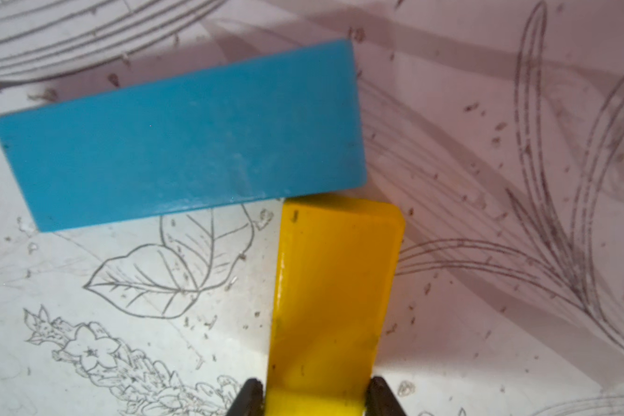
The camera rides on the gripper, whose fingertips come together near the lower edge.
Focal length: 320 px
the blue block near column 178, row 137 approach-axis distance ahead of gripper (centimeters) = 1.3
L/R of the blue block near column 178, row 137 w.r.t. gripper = left
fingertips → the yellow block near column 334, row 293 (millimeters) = 35
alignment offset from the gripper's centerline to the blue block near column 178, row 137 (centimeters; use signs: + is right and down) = [-3.4, -7.0]
